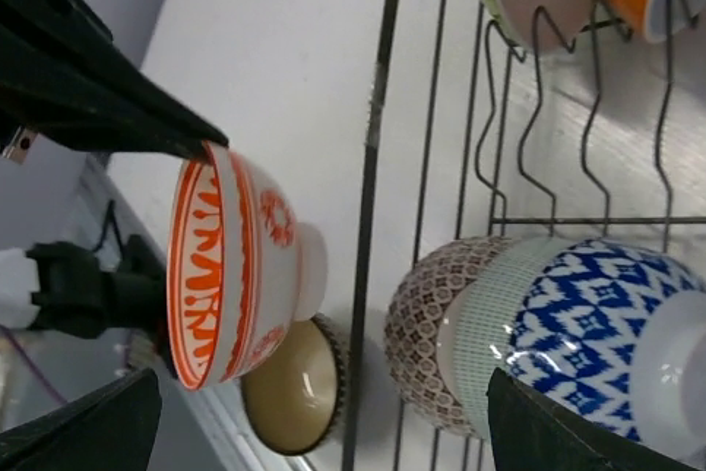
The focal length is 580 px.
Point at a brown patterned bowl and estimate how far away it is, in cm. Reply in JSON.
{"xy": [420, 309], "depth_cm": 29.3}
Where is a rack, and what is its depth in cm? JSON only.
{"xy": [494, 147], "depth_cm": 38.3}
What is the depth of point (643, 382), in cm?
21.6
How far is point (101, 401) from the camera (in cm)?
11.9
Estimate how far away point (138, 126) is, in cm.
23.6
